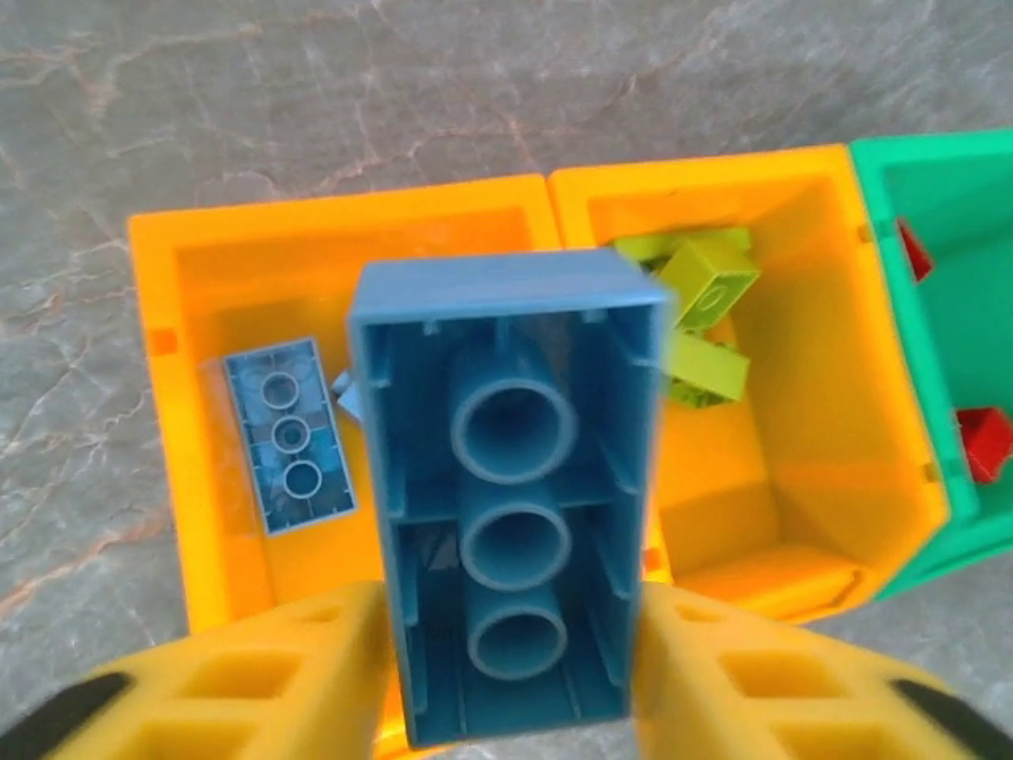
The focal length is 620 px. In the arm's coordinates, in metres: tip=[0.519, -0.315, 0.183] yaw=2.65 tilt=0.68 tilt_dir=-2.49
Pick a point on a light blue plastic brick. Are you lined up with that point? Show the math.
Light blue plastic brick: at (507, 475)
Where the gripper would land if lowered straight down: (506, 612)
Gap right in the picture ≈ -0.006 m
Gap up in the picture ≈ 0.020 m
Picture right, in the arm's axes = (cos(yaw), sin(yaw)) = (cos(2.65), sin(2.65)) = (-0.882, 0.472)
Picture up, in the arm's axes = (-sin(yaw), cos(yaw)) = (-0.472, -0.882)
Move = gap right · picture right + gap up · picture up = -0.006 · (-0.882, 0.472) + 0.020 · (-0.472, -0.882) = (-0.004, -0.020) m
Goal = tip + move = (0.519, -0.315) + (-0.004, -0.020) = (0.515, -0.335) m
Length of the move = √((-0.004)² + (-0.020)²) = 0.02040 m
Lined up (within 0.02 m)? 0.02040 ≥ 0.02, so no
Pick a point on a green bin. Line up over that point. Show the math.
Green bin: at (958, 333)
Where the gripper would land if lowered straight down: (506, 612)
Gap right in the picture ≈ 0.284 m
Gap up in the picture ≈ 0.088 m
Picture right, in the arm's axes = (cos(yaw), sin(yaw)) = (cos(2.65), sin(2.65)) = (-0.882, 0.472)
Picture up, in the arm's axes = (-sin(yaw), cos(yaw)) = (-0.472, -0.882)
Move = gap right · picture right + gap up · picture up = 0.284 · (-0.882, 0.472) + 0.088 · (-0.472, -0.882) = (-0.292, 0.056) m
Goal = tip + move = (0.519, -0.315) + (-0.292, 0.056) = (0.227, -0.259) m
Length of the move = √((-0.292)² + 0.056²) = 0.297 m
Lined up before moving (within 0.02 m)? 0.297 ≥ 0.02, so no
